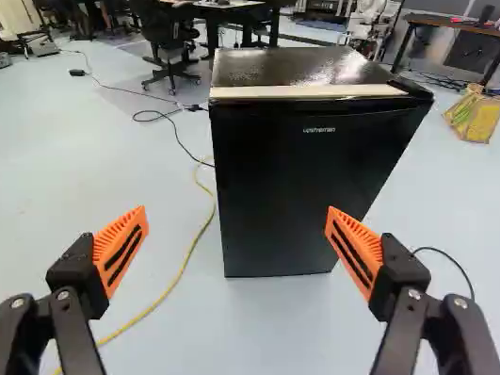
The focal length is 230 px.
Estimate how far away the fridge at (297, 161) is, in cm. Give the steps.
Real size ~ 44.3 cm
Edge pixels: (215, 164), (399, 158)
Size in the image = sqrt((399 - 215)**2 + (164 - 158)**2) = 184 px
Distance from the camera = focal length * real size / size in the image = 230 * 44.3 / 184 = 55.4 cm
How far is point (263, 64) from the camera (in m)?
0.612
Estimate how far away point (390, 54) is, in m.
2.813
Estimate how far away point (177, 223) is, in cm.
113.5
